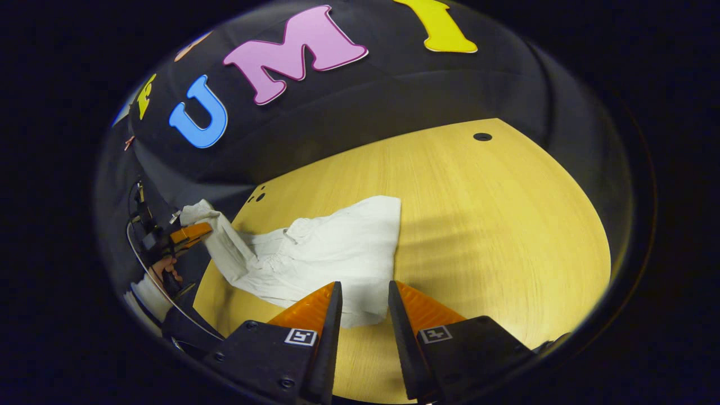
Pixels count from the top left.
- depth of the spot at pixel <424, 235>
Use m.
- Close to 0.289 m.
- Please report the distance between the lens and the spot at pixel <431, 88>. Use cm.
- Maybe 42.2 cm.
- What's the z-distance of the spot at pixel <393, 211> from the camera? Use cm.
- The spot at pixel <393, 211> sits about 33.5 cm away.
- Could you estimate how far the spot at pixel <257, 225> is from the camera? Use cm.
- Estimated at 59.5 cm.
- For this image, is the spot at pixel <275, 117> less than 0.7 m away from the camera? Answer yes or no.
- Yes.
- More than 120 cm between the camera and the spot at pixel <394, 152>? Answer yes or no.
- No.
